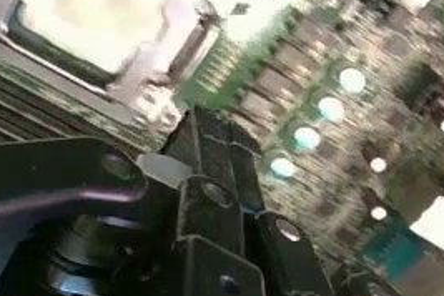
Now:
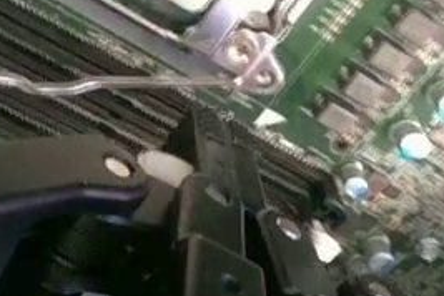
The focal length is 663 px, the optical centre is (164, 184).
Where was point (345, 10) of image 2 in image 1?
[221, 70]
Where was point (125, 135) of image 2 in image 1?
hidden
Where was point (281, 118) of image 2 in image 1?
hidden
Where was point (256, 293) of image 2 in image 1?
on the gripper
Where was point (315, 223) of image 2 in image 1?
hidden
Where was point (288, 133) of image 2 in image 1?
hidden
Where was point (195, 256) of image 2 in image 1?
on the gripper
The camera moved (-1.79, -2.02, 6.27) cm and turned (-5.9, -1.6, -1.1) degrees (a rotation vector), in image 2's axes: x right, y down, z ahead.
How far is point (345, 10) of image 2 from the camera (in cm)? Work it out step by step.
Match in image 1: (221, 70)
Lens distortion: small
Without the rotation = (221, 70) rotated by (5.9, 1.6, 1.1) degrees = (244, -1)
Parallax in x = 244 - 345 = -101 px
Pixels from centre = 244 - 164 = 80 px
Depth = (focal length × move right - pixels from centre × move ahead) / parallax = (663 × (-1.79) - 80 × 6.27) / (-101) = (-1186.77 - 501.6) / (-101) = -1688.37 / (-101) = 16.7 cm
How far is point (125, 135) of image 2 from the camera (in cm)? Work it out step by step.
Match in image 1: hidden, so can't triangulate
Depth ≈ 18.8 cm
